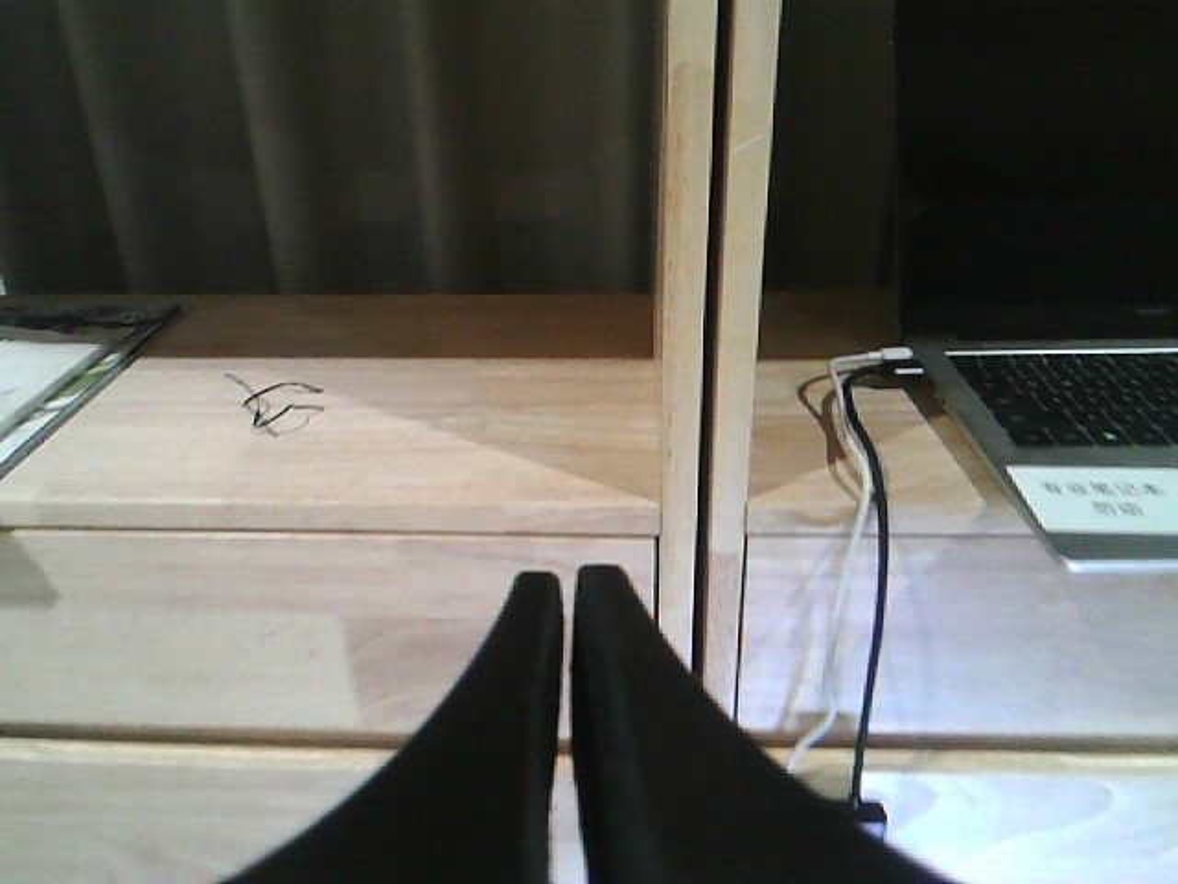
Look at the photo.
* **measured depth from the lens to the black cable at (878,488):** 44.0 centimeters
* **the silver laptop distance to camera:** 57.6 centimeters
